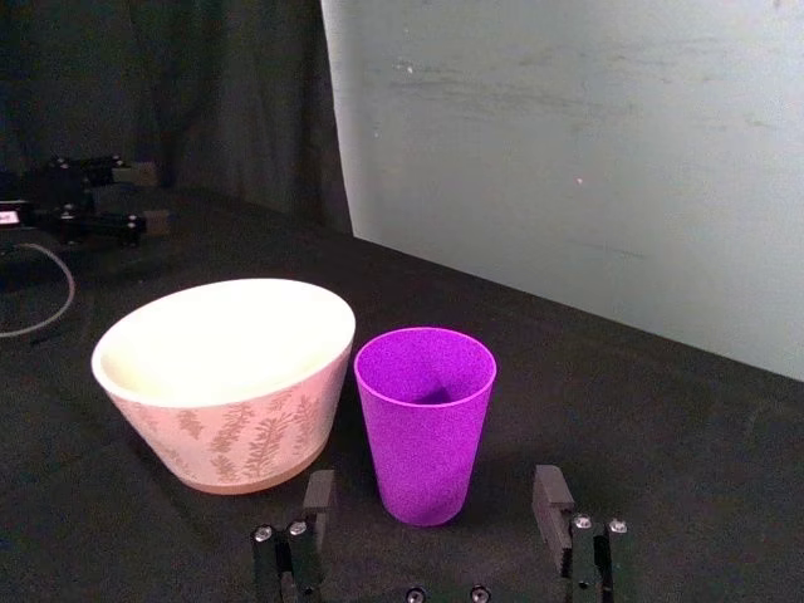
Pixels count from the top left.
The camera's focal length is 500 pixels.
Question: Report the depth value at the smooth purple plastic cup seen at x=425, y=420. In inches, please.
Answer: The camera is 8.1 inches from the smooth purple plastic cup seen at x=425, y=420.

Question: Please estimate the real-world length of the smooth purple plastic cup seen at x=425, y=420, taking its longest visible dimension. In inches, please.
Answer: around 3.9 inches

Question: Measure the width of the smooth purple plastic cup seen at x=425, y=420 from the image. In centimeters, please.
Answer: 5.6 centimeters wide.

